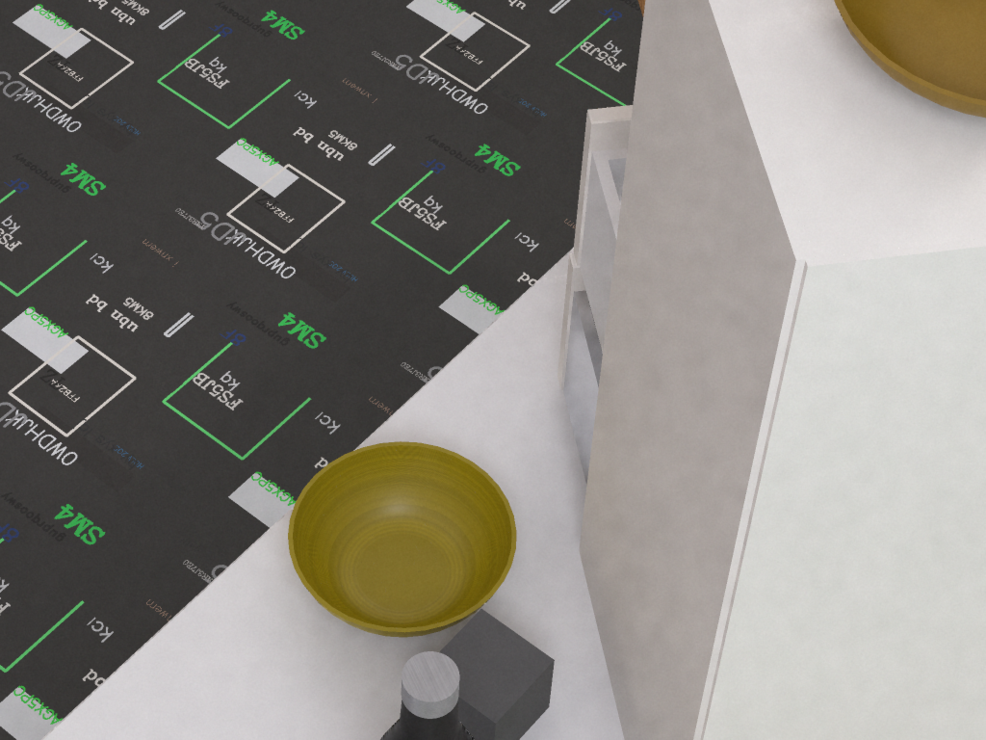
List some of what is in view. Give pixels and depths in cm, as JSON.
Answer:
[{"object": "block", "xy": [499, 679], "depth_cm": 141.6}]

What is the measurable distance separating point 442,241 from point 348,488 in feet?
3.27

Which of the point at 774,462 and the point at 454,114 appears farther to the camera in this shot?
the point at 454,114

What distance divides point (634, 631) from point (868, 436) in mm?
368

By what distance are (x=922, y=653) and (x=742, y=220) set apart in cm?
30.9

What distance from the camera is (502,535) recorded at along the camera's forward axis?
1.51m

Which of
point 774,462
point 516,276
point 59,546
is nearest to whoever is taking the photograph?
point 774,462

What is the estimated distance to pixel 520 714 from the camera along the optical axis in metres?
1.43

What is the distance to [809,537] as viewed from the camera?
1.11m

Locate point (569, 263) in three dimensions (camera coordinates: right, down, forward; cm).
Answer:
(4.9, -6.8, 151.9)

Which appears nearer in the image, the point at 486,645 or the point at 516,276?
the point at 486,645

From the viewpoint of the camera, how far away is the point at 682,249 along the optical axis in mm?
1142

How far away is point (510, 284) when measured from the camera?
2.47 m

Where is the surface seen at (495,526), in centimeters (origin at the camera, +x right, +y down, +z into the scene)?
(0.2, 10.0, 151.4)

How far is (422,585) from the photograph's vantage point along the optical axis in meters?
1.52

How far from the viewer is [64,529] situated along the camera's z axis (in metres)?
2.26

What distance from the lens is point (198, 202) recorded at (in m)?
2.52

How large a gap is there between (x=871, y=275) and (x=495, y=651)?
1.766 ft
